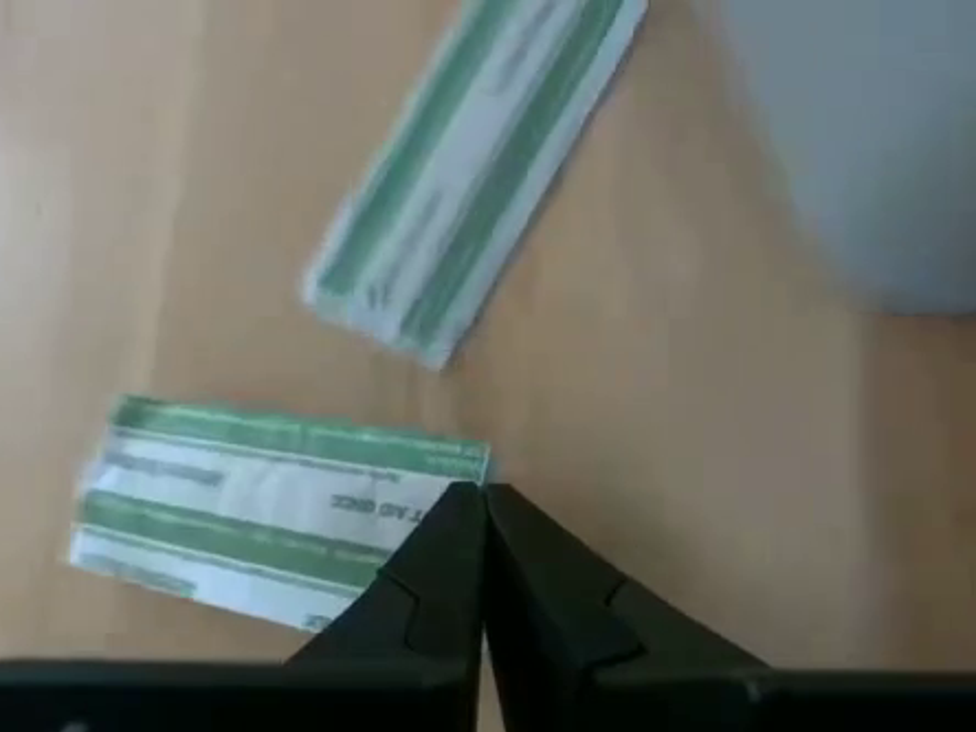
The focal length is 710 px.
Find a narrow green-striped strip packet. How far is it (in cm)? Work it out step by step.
Location: (249, 515)
Opposite edges: (260, 616), (294, 417)
Size in pixels = sqrt((294 - 260)^2 + (616 - 417)^2) = 202 px
Physical size ≈ 3.7 cm
Depth = focal length * physical size / size in pixels = 710 * 3.7 / 202 = 13.0 cm
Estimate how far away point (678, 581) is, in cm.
12.0
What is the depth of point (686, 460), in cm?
12.2
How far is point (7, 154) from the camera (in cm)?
15.7
